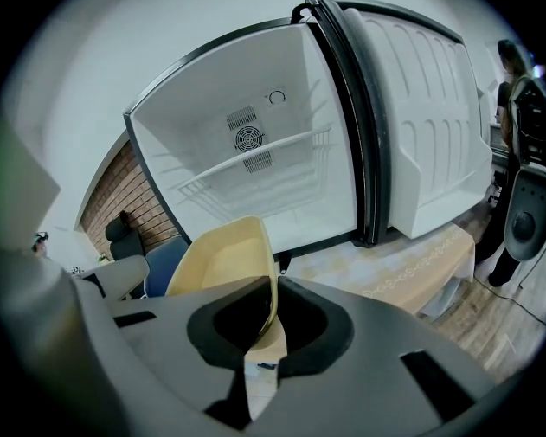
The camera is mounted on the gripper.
Input: Tell me the distance between the surface at x=375, y=292 and the surface at x=209, y=279.
Output: about 281 millimeters
Input: how far the surface at x=223, y=235 from the surface at x=209, y=172
Output: about 156 millimeters
Input: Is the surface at x=209, y=172 farther from the camera than the surface at x=274, y=228, or is it the other way around?
Output: the surface at x=274, y=228
Input: Which is closer to the camera if you compare the surface at x=184, y=279 and the surface at x=375, y=292?
Output: the surface at x=184, y=279
Input: Give me the depth of the surface at x=209, y=279.
Output: about 166 millimeters
Input: I'm trying to figure out if the surface at x=240, y=285 or the surface at x=223, y=235 is closer to the camera. Which?
Output: the surface at x=240, y=285
